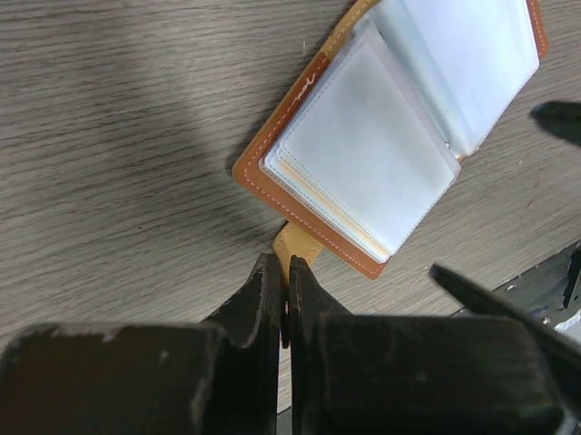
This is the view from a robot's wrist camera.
Of the point at (105, 270) and the point at (428, 94), nearest the camera position is the point at (105, 270).
Measured from the camera, the point at (434, 144) is 169 mm away.
Of the point at (139, 246) and the point at (440, 189), the one nearer the lens is the point at (139, 246).
Relative to the camera, the point at (352, 390) sits at a depth of 30 mm.
The point at (127, 171) is at a depth of 120 mm.
